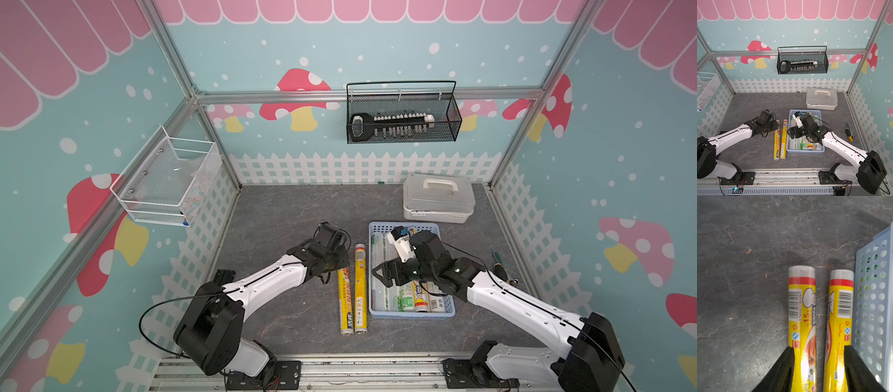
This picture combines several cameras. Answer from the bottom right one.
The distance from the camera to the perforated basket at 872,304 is 14.5 cm.
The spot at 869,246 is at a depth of 16.3 cm.
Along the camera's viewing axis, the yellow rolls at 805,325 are 14.6 cm out.
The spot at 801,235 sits 18.8 cm from the camera.
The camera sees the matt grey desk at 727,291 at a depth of 16.9 cm.
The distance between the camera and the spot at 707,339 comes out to 16.5 cm.
